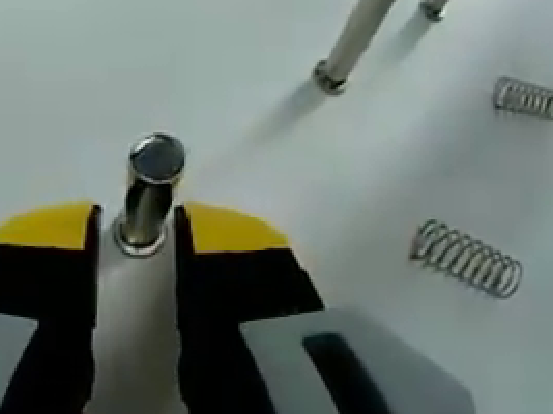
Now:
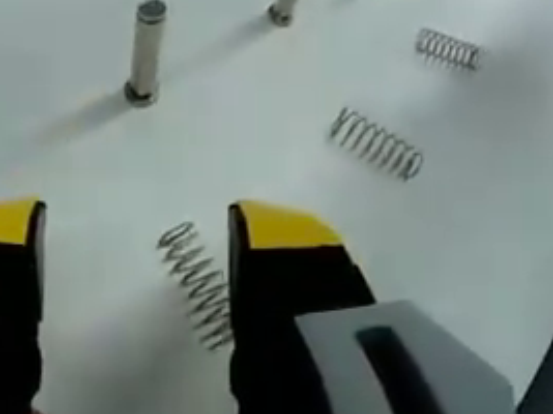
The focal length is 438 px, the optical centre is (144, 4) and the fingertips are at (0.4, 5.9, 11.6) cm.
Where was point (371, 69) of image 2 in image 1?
[447, 141]
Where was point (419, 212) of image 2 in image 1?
[509, 332]
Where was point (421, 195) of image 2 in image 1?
[516, 315]
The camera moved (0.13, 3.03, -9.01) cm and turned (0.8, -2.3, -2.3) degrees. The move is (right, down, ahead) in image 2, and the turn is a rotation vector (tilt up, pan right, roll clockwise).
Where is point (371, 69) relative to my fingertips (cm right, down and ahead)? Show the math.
In image 1: (447, 141)
Lens distortion: too large to triangulate
Estimated depth ≈ 23.4 cm
Right of the camera ≈ 13.6 cm
Down from the camera ≈ 3.9 cm
Offset = (right, down, depth) − fingertips = (13.6, 3.9, 23.4) − (0.4, 5.9, 11.6) = (13.2, -2.0, 11.8) cm
Is that point where the fingertips would close? no
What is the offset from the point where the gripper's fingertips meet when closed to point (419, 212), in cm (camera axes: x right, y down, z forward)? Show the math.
In image 1: (509, 332)
Lens distortion: too large to triangulate
Estimated depth ≈ 16.7 cm
Right of the camera ≈ 13.6 cm
Down from the camera ≈ 10.3 cm
Offset = (right, down, depth) − fingertips = (13.6, 10.3, 16.7) − (0.4, 5.9, 11.6) = (13.2, 4.4, 5.1) cm
Is that point where the fingertips would close? no
